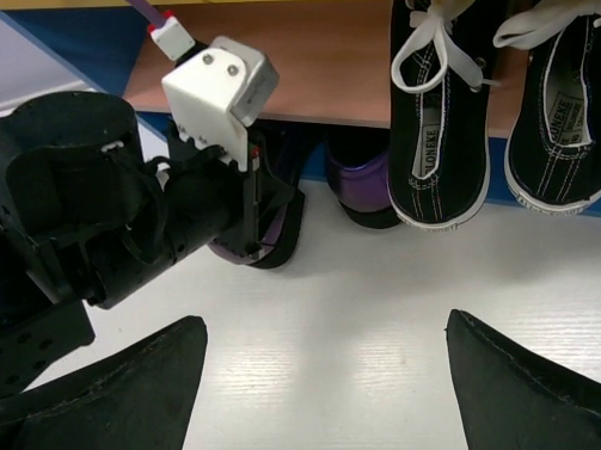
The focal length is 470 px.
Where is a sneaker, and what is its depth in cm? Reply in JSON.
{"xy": [443, 51], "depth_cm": 25.0}
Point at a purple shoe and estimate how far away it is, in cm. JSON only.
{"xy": [356, 149], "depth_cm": 38.4}
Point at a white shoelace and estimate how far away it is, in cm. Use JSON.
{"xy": [526, 30], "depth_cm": 24.1}
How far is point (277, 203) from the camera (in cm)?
40.6
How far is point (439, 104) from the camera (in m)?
0.27
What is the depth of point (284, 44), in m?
0.40
